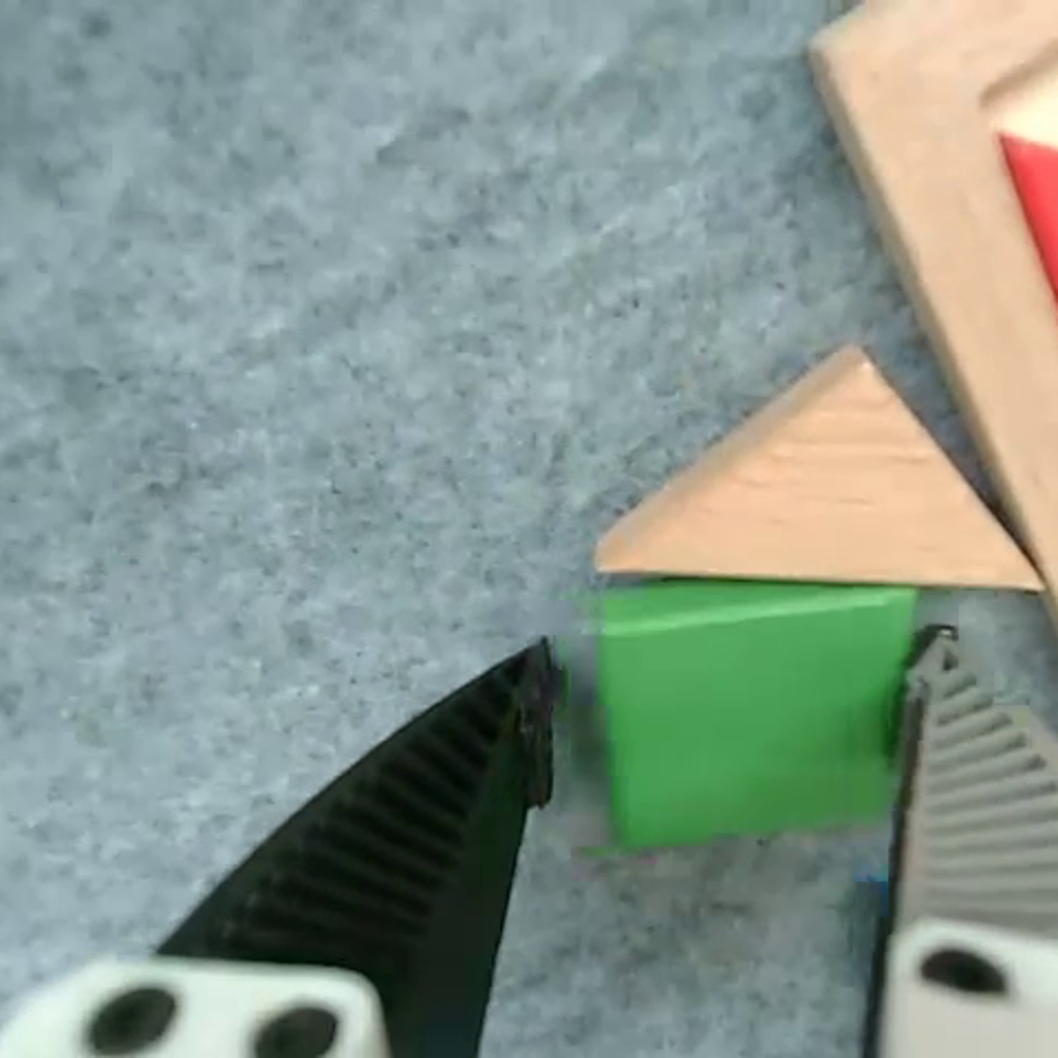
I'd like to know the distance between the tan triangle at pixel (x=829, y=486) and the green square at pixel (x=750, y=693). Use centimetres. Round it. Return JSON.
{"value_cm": 3}
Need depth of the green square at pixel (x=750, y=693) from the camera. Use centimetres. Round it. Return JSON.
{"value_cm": 11}
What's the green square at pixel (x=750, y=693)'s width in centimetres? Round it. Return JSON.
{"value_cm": 3}
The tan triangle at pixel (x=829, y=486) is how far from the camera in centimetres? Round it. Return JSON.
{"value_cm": 10}
